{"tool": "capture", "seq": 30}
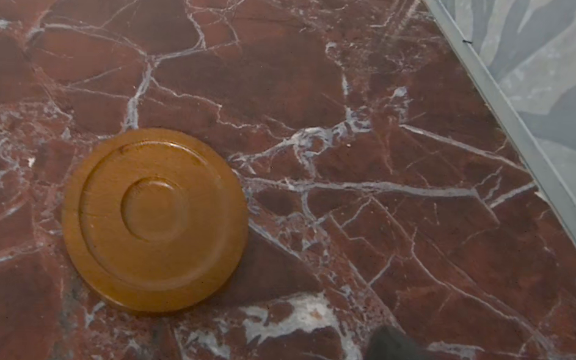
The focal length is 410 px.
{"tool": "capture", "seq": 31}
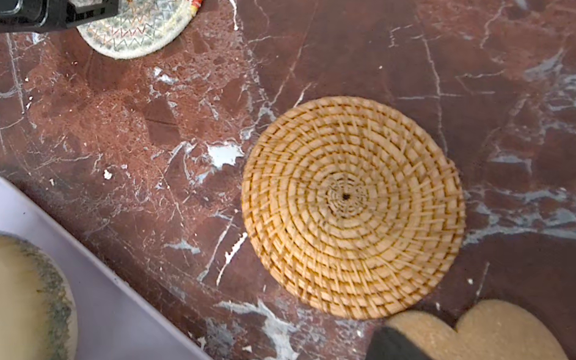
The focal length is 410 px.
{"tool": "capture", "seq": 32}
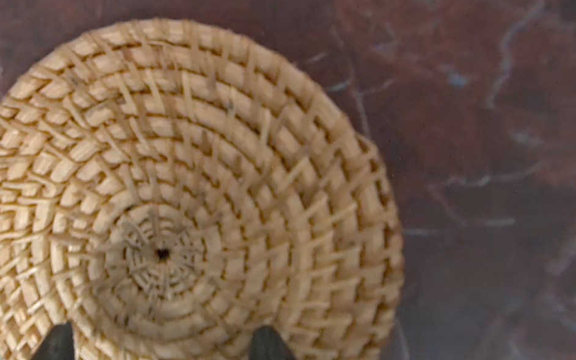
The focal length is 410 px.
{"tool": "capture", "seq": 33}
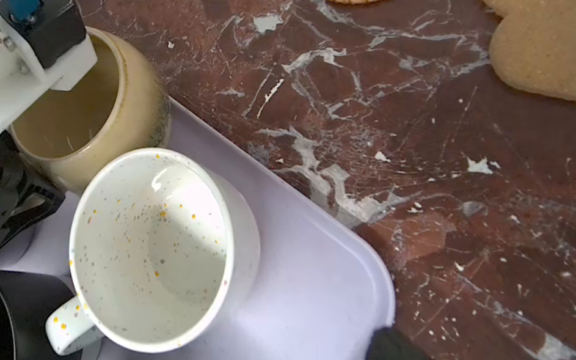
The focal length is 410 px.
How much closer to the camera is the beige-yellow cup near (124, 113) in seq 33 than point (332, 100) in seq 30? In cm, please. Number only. 11.7
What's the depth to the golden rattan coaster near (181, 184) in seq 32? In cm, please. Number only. 9.5
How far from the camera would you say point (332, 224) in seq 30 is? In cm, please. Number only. 28.5
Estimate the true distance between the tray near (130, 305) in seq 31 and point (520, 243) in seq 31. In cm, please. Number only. 19.9
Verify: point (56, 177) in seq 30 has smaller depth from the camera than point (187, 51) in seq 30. Yes
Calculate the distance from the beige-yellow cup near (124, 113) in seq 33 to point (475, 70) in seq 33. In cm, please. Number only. 21.4
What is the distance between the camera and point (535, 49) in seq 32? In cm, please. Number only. 10.1
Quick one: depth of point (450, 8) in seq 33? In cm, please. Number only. 29.9
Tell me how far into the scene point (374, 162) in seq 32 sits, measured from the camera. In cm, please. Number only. 9.9
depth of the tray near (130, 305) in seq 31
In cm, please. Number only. 24.0
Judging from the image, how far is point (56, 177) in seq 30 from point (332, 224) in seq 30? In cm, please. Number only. 17.6
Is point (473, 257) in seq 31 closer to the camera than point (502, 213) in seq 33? Yes
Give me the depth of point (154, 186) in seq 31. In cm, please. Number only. 25.2
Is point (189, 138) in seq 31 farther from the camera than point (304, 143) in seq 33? No
